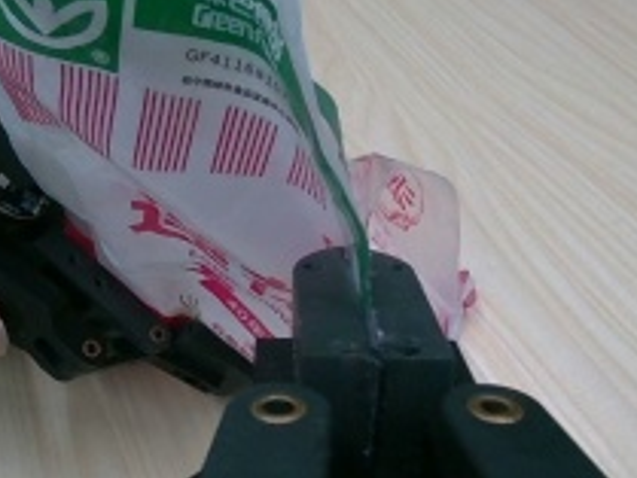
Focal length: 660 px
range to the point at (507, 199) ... 31.4 cm
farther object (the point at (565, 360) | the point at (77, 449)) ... the point at (565, 360)
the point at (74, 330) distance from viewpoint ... 18.5 cm
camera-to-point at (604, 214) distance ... 31.3 cm
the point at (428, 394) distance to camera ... 8.1 cm
